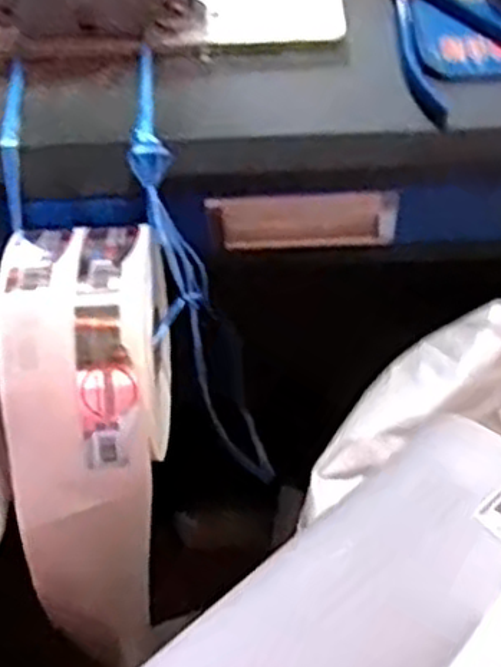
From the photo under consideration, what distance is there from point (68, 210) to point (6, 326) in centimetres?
8.8

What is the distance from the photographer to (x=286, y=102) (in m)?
0.512

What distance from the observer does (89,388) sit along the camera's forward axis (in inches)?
18.07

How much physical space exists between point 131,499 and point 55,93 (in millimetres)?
229

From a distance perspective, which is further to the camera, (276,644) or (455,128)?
(455,128)

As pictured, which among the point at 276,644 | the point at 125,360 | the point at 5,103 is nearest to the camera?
the point at 276,644

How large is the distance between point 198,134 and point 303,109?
62mm

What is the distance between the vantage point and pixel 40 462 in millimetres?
465

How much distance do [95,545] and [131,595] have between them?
0.049m

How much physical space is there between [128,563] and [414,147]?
0.913 ft

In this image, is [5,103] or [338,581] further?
[5,103]

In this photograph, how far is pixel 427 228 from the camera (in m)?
0.536

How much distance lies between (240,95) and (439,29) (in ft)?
0.414

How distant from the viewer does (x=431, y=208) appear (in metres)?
0.526

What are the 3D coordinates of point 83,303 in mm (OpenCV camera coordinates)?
(-82, -15, 455)

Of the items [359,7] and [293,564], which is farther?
[359,7]

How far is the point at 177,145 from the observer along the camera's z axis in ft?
1.611

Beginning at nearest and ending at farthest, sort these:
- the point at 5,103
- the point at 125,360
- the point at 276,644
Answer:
the point at 276,644
the point at 125,360
the point at 5,103

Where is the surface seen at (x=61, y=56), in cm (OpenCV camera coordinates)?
(-10.8, -15.9, 53.0)

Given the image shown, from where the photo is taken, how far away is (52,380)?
0.455 metres

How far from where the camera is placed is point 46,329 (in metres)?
0.451

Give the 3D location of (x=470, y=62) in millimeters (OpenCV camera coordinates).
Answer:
(125, -154, 522)

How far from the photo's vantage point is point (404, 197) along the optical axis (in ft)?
1.707
